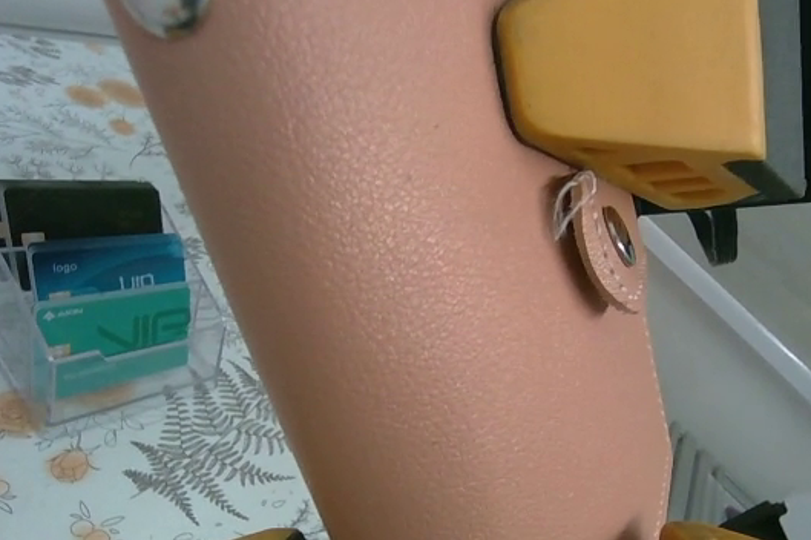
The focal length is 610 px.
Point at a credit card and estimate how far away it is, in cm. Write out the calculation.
Pixel: (68, 269)
Opposite edges: (29, 272), (184, 257)
Apparent span = √((184 - 29)² + (272 - 257)²) = 156 px
True span ≈ 8.5 cm
Distance from the camera = focal length × true span / apparent span = 610 × 8.5 / 156 = 33.2 cm
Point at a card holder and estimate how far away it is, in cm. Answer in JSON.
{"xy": [65, 384], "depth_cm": 30.8}
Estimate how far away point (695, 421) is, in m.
0.781
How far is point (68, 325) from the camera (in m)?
0.314
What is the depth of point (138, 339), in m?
0.351
